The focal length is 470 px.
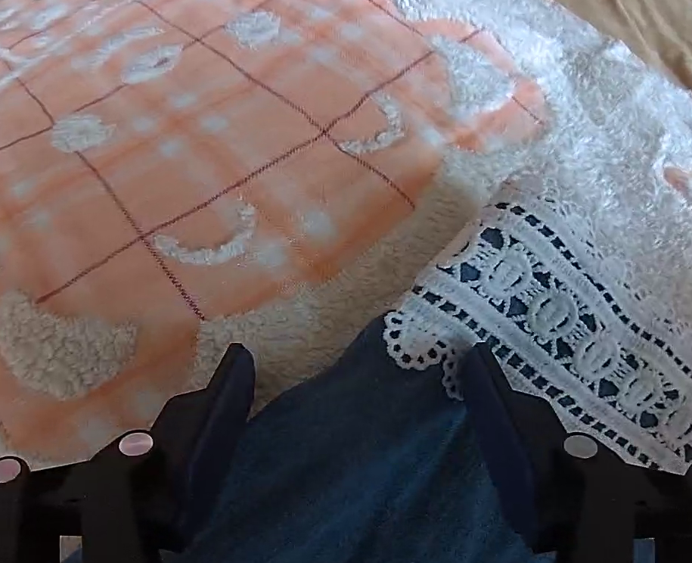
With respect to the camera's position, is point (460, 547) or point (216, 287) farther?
point (216, 287)

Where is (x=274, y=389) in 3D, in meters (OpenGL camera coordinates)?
(-0.020, -0.030, -0.125)

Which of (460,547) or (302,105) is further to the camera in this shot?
(302,105)

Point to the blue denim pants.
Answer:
(355, 517)

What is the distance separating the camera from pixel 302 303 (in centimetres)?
13.6

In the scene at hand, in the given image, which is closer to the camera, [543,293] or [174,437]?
[174,437]

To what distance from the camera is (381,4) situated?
18.9cm

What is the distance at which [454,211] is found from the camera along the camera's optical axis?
5.96 inches

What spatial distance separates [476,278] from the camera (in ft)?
0.369

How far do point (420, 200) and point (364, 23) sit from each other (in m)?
0.095

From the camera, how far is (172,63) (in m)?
0.174

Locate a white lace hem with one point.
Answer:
(605,343)

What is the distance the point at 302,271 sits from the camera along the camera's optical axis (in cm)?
14.0

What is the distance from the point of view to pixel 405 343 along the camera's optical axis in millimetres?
109

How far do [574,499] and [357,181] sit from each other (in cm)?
11.9

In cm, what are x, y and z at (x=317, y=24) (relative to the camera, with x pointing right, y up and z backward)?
(-1.3, 11.3, -18.4)

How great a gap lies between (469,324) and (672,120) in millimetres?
177

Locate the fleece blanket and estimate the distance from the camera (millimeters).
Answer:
(144, 155), 154 millimeters

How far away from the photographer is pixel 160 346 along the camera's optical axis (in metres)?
0.127

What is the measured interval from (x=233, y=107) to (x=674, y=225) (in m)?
0.184
